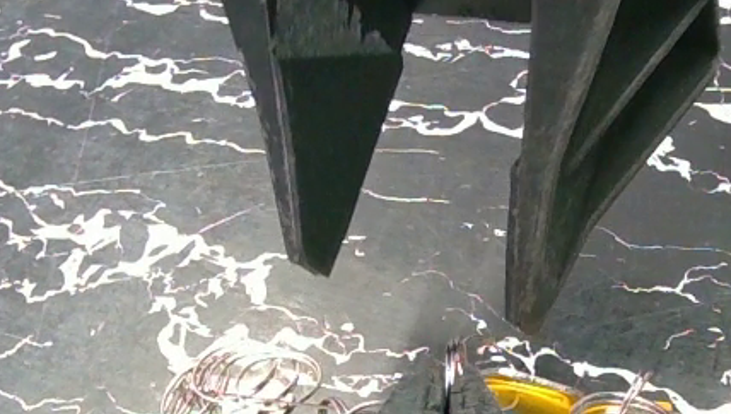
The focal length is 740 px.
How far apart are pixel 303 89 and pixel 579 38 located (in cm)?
6.8

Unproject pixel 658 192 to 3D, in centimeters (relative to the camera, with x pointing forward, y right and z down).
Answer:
(30.0, 12.3, -0.6)

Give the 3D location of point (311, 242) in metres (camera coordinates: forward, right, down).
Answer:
(0.184, -0.012, 0.009)

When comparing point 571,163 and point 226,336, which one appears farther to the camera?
point 226,336

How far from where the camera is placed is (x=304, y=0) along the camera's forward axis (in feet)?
0.558

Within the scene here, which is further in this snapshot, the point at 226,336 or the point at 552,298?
the point at 226,336

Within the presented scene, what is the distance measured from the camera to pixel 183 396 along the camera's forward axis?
277 millimetres

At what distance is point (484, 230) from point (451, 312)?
0.042 m

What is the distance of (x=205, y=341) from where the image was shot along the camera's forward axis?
0.292m

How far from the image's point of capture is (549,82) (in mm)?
132

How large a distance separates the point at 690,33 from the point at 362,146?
0.084m

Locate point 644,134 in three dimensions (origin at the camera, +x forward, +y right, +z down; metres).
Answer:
(0.165, 0.064, -0.017)

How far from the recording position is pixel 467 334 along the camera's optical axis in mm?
273

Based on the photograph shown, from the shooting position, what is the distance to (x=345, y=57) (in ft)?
0.606

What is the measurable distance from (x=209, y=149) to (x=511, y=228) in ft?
0.779

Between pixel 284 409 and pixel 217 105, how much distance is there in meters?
0.173

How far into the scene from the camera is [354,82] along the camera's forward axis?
0.190 m

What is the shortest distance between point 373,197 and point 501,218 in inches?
2.24

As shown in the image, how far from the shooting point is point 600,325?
0.869 ft

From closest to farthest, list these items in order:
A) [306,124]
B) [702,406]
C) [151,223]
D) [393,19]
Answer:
1. [306,124]
2. [393,19]
3. [702,406]
4. [151,223]

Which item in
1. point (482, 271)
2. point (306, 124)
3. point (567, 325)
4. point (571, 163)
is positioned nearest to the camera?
point (571, 163)

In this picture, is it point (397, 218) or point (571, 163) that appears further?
point (397, 218)

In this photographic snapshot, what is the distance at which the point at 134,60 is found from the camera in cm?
41.6
